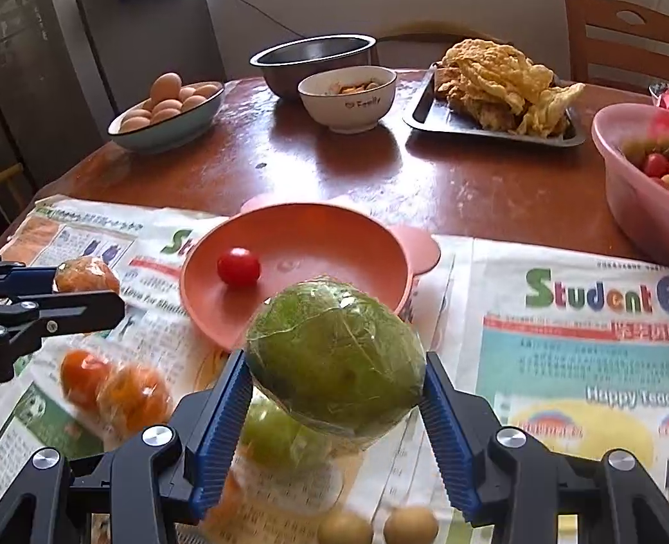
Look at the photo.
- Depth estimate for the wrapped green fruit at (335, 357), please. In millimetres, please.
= 100
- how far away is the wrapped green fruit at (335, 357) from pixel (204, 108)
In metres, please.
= 0.478
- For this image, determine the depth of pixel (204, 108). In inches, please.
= 18.7
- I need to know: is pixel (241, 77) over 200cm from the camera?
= no
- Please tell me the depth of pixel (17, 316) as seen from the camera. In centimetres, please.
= 11.3
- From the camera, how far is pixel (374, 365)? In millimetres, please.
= 100
